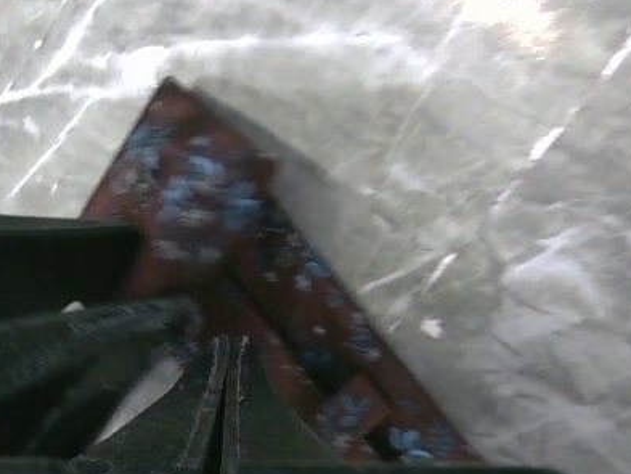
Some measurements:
Relative to the camera, the spot at x=617, y=281 sits at a depth of 16.3 centimetres.
The actual distance between the spot at x=16, y=198 and the spot at x=606, y=151 is close to 19.9 centimetres.
From the lens, the spot at x=16, y=198 is about 23.4 centimetres away.
From the look of it, the spot at x=606, y=151 is 16.0 centimetres from the camera.
Looking through the camera, the spot at x=111, y=322 is about 13.7 centimetres away.
